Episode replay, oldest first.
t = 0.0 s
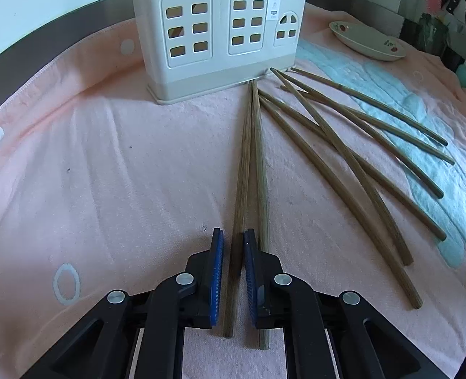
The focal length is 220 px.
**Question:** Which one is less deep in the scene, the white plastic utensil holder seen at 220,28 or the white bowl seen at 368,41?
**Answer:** Between the white plastic utensil holder seen at 220,28 and the white bowl seen at 368,41, the one closer to the camera is the white plastic utensil holder.

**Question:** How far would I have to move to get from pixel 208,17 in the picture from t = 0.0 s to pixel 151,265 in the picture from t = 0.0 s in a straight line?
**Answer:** From pixel 208,17 in the picture from t = 0.0 s to pixel 151,265 in the picture from t = 0.0 s it is 19.6 cm.

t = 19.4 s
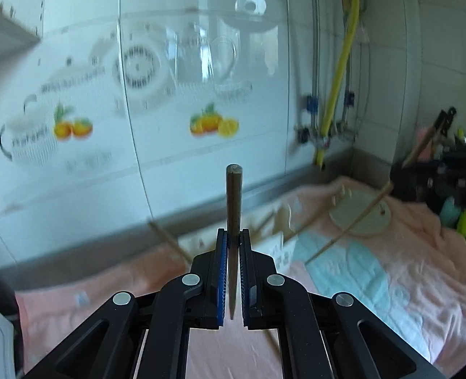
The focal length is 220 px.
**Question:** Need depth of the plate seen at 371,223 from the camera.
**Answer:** Relative to the camera, the plate seen at 371,223 sits at a depth of 49.9 cm.

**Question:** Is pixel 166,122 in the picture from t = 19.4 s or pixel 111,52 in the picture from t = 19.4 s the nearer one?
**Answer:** Between pixel 166,122 in the picture from t = 19.4 s and pixel 111,52 in the picture from t = 19.4 s, the lens is nearest to pixel 111,52 in the picture from t = 19.4 s.

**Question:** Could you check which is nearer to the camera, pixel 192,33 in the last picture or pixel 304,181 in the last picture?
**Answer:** Comparing pixel 192,33 in the last picture with pixel 304,181 in the last picture, the nearer to the camera is pixel 192,33 in the last picture.

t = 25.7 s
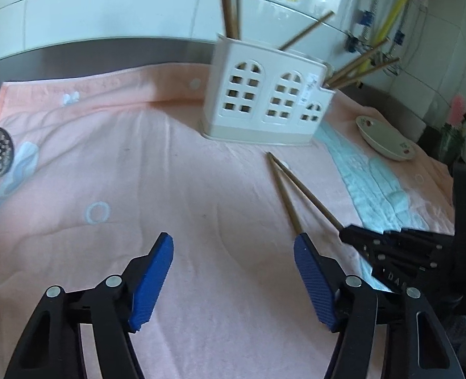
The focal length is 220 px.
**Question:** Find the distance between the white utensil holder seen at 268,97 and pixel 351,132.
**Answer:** The vector from the white utensil holder seen at 268,97 to pixel 351,132 has a length of 30.3 cm.

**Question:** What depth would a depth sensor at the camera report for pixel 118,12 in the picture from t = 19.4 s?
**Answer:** Pixel 118,12 in the picture from t = 19.4 s sits 21.5 cm from the camera.

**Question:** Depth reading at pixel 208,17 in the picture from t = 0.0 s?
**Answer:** Pixel 208,17 in the picture from t = 0.0 s has a depth from the camera of 15.1 cm.

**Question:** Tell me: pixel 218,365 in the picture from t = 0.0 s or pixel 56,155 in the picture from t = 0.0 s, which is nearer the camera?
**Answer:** Between pixel 218,365 in the picture from t = 0.0 s and pixel 56,155 in the picture from t = 0.0 s, the one more in the foreground is pixel 218,365 in the picture from t = 0.0 s.

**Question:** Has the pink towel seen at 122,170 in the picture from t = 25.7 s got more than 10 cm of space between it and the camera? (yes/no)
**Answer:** Yes

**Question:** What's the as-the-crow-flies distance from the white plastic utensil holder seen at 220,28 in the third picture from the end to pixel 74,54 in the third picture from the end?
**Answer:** The distance from the white plastic utensil holder seen at 220,28 in the third picture from the end to pixel 74,54 in the third picture from the end is 18.2 cm.

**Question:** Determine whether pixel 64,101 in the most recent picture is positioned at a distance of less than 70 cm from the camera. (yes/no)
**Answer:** Yes

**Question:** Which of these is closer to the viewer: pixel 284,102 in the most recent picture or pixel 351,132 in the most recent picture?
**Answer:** Out of pixel 284,102 in the most recent picture and pixel 351,132 in the most recent picture, closest to the camera is pixel 284,102 in the most recent picture.

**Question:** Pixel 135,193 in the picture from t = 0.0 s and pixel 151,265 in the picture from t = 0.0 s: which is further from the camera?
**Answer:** For pixel 135,193 in the picture from t = 0.0 s versus pixel 151,265 in the picture from t = 0.0 s, the deeper object is pixel 135,193 in the picture from t = 0.0 s.

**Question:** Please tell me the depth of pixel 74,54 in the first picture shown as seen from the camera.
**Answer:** Along the camera's viewing axis, pixel 74,54 in the first picture shown is 18.1 cm out.

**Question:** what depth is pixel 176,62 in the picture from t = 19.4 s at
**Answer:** The distance from the camera to pixel 176,62 in the picture from t = 19.4 s is 30.0 cm.

